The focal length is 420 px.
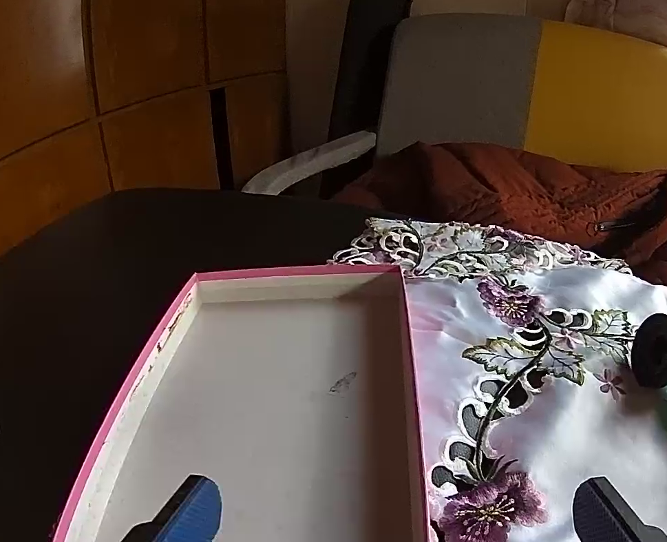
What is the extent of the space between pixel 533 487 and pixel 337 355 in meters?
0.17

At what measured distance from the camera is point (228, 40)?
1.17 m

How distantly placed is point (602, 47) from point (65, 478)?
3.732ft

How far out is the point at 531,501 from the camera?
18.4 centimetres

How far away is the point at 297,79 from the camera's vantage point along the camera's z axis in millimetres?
1452

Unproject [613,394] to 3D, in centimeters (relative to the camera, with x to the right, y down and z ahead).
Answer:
(19.9, 8.2, 24.5)

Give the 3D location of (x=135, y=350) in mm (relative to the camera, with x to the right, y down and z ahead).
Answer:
(-175, 61, 339)

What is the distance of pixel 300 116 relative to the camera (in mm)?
1507

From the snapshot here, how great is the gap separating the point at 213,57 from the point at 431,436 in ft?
4.13

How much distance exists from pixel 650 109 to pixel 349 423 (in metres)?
0.93

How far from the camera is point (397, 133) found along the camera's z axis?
1.04 meters

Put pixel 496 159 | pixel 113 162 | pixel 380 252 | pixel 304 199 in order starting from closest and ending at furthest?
pixel 380 252 → pixel 304 199 → pixel 496 159 → pixel 113 162

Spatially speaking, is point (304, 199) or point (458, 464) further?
point (304, 199)

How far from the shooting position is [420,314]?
1.111ft

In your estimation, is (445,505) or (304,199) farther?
(304,199)

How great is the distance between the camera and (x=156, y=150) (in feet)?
3.51

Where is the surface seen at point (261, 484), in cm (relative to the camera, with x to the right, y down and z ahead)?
(-4.3, 11.6, 21.1)

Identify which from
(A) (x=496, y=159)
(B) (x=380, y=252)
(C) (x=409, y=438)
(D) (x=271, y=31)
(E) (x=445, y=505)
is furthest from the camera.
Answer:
(D) (x=271, y=31)

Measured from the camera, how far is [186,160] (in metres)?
1.17

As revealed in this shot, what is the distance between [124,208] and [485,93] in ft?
2.64

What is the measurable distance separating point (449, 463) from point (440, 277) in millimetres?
203

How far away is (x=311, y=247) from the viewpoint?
1.550 ft

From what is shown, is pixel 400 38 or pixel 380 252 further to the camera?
pixel 400 38
